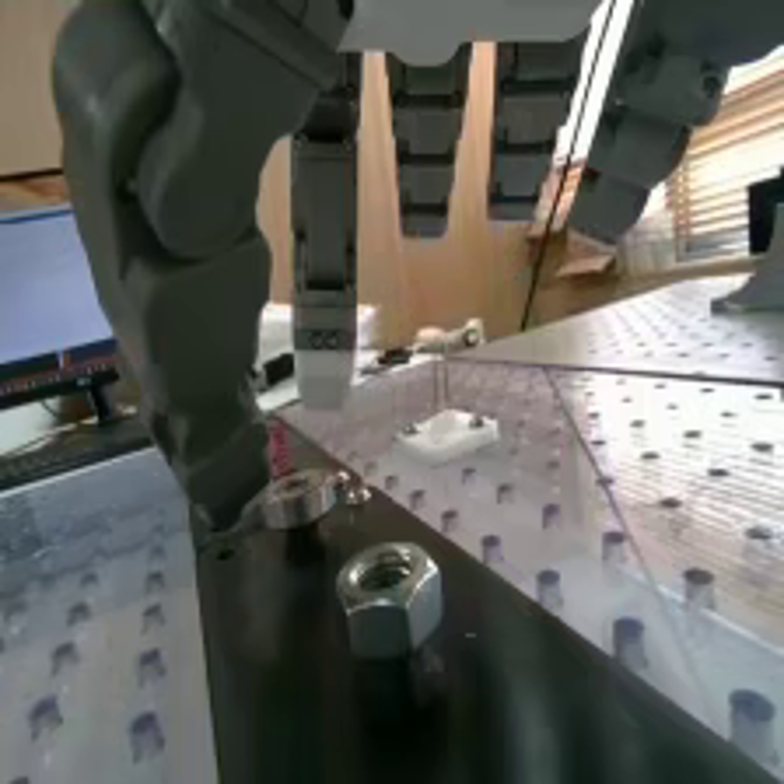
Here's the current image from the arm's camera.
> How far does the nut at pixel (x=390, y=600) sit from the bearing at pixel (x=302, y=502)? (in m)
0.067m
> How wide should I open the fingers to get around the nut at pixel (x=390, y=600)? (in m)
0.018m
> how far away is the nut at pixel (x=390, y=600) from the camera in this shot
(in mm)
85mm
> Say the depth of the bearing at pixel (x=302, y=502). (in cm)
14.6cm
